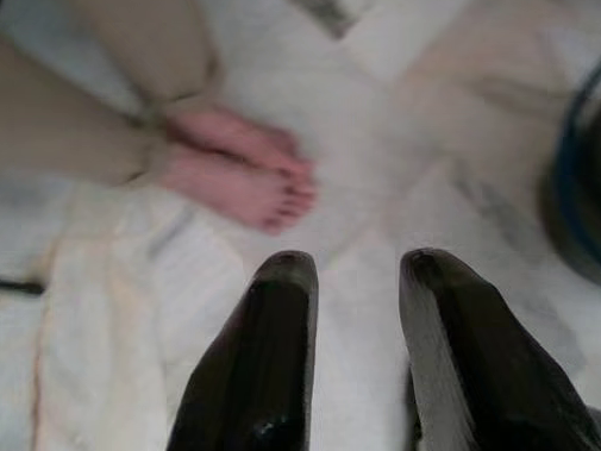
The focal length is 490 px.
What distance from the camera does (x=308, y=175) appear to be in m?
0.676

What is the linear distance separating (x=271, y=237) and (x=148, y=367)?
10.01 inches

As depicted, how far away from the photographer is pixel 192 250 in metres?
0.710

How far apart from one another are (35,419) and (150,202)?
1.156 ft

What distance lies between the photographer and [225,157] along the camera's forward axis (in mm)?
662

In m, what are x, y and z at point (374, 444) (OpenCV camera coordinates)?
(0.094, 0.279, 0.609)

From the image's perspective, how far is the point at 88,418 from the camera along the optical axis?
27.44 inches

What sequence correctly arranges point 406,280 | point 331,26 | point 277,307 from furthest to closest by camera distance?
point 331,26 → point 406,280 → point 277,307

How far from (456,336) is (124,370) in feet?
2.348

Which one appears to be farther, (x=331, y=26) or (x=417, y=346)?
(x=331, y=26)

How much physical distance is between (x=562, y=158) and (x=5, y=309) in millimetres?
795

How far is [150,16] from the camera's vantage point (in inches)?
17.36

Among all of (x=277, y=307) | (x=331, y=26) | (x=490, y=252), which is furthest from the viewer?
(x=331, y=26)

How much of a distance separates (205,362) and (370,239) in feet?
1.983

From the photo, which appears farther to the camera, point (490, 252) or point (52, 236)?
point (52, 236)

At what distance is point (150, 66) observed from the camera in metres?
0.497

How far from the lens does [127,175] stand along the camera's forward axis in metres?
0.565

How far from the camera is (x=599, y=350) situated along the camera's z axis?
590 mm

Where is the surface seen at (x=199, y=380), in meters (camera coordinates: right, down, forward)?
(-0.013, 0.021, 0.065)

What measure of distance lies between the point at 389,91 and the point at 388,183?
0.477 ft

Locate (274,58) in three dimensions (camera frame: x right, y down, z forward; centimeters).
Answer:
(-4.1, -26.1, 76.3)

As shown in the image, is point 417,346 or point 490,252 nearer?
point 417,346

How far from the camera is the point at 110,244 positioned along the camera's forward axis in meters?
0.743
